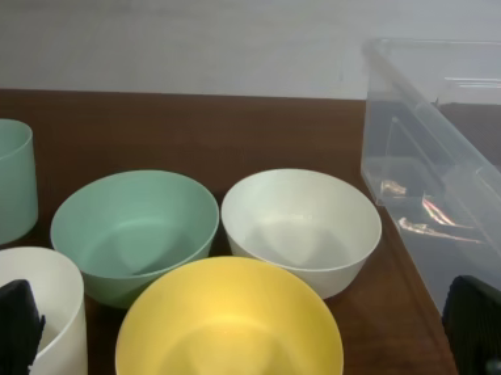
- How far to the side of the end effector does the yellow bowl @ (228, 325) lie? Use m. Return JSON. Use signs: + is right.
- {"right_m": -0.01}
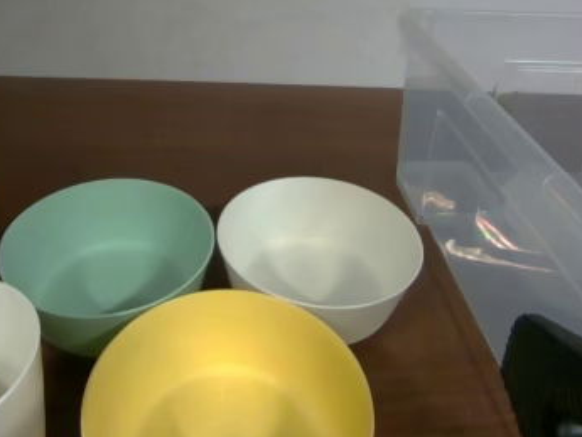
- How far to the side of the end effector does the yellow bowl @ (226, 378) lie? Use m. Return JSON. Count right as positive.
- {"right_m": -0.01}
